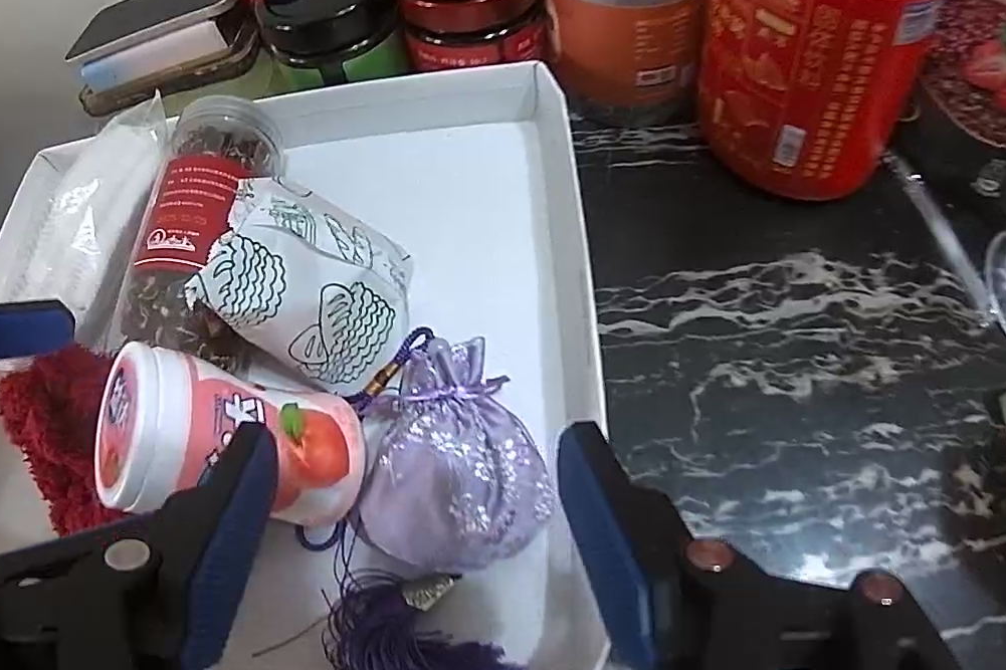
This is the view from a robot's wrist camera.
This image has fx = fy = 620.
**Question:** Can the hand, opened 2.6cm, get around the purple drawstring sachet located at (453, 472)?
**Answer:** no

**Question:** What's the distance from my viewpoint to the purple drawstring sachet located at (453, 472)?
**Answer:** approximately 18.9cm

